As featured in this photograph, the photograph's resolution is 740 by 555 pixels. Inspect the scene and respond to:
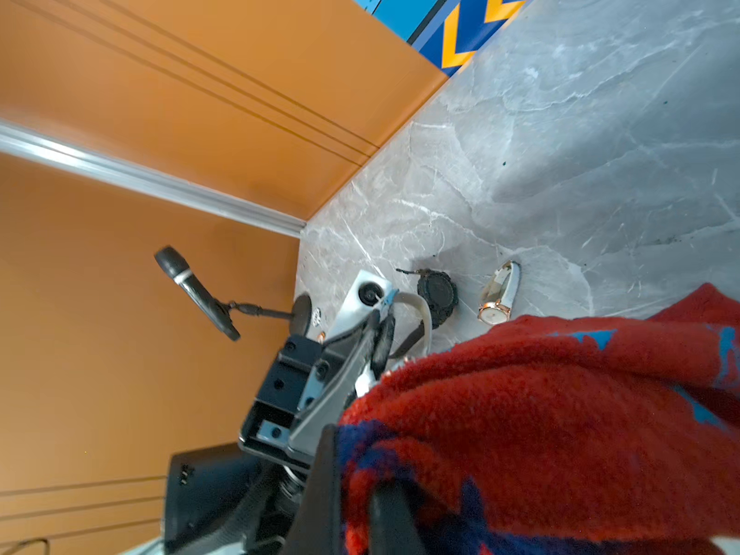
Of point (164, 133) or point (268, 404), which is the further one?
point (164, 133)

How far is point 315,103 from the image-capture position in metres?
0.581

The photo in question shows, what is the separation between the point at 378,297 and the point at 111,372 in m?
0.718

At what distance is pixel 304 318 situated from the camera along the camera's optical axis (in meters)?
0.770

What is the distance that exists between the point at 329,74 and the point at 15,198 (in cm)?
70.1

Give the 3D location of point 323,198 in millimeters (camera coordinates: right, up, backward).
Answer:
(-130, 206, -865)

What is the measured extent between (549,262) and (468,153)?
0.194 m

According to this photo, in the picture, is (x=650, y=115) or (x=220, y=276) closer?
(x=650, y=115)

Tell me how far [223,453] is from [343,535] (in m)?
0.206

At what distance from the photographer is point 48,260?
0.655m

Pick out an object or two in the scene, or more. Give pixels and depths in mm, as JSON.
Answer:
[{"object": "black watch", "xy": [438, 295], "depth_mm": 371}]

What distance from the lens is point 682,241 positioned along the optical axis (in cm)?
22.4

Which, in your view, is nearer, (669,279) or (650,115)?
(669,279)

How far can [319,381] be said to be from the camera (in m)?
0.192

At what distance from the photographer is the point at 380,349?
150 millimetres

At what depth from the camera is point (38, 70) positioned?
529 millimetres

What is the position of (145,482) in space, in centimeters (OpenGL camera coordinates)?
(-47.2, -40.3, -66.5)

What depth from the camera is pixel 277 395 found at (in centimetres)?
19.3
